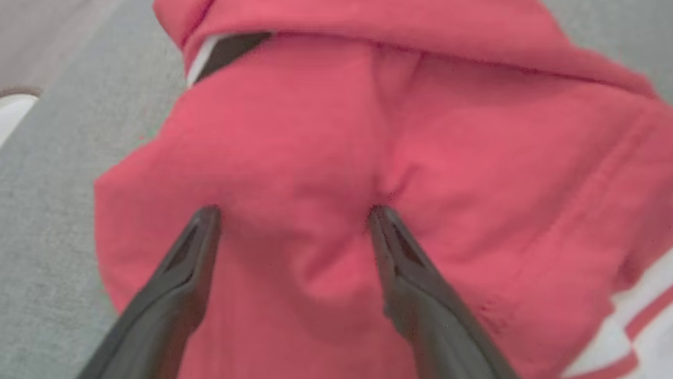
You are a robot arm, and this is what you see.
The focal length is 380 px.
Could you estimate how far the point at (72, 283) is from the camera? 0.130 m
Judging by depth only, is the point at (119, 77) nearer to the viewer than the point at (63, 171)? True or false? false
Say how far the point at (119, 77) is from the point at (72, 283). 0.109 m
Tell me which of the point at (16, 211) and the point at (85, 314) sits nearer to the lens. the point at (85, 314)
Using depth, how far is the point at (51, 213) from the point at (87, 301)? 0.045 m
